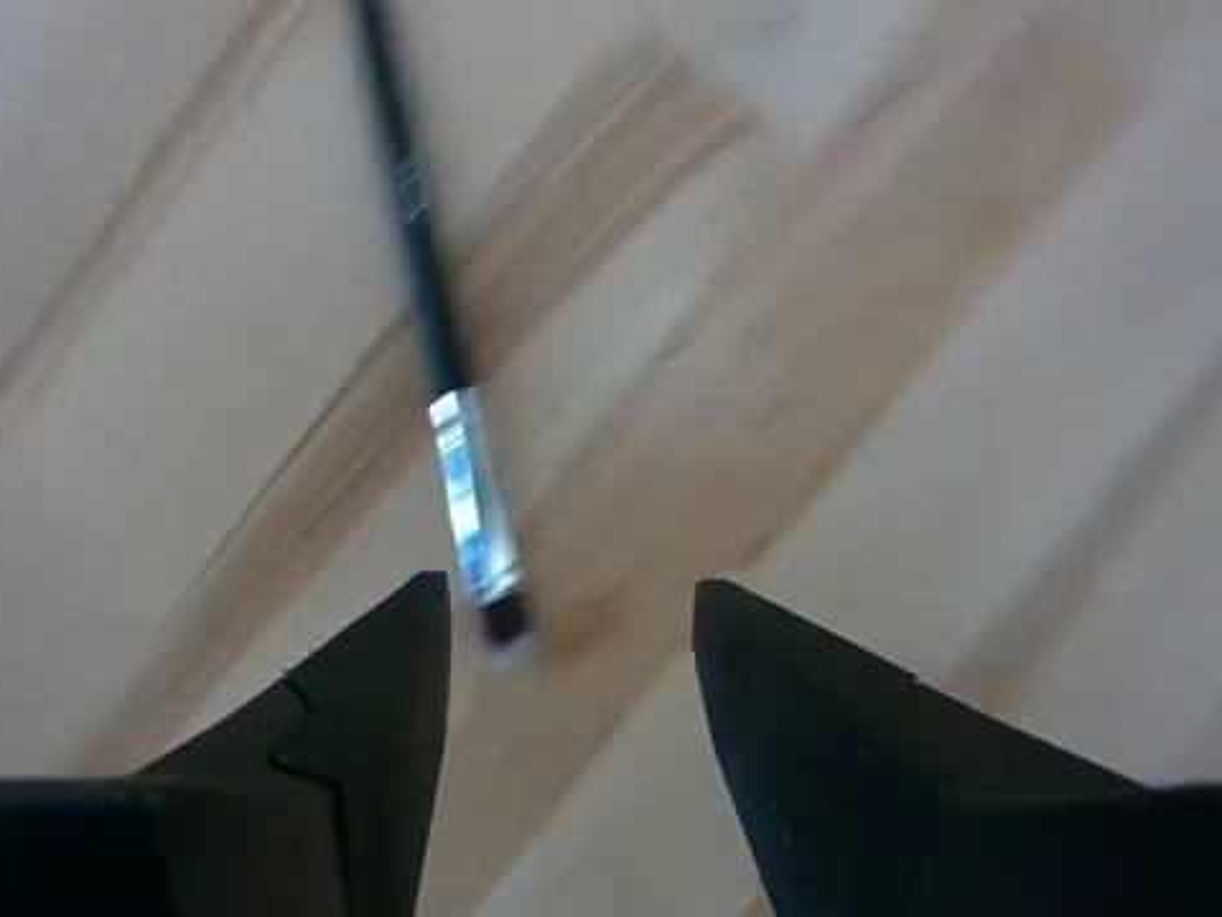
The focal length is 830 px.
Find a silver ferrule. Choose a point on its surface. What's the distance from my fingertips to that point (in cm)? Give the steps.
Where the fingertips would meet: at (575, 610), depth ≈ 11.0 cm
Silver ferrule: at (482, 533), depth ≈ 16.4 cm
Forward = object depth - fingertip depth = 16.4 - 11.0 = 5.4 cm
Right of the fingertips ≈ -1.3 cm
Down from the fingertips ≈ -0.6 cm
Distance = √(forward² + right² + down²) = √(5.4² + (-1.3)² + (-0.6)²) = 5.6 cm
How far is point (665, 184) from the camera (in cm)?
15.8
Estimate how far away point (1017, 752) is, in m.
0.062
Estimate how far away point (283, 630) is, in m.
0.166
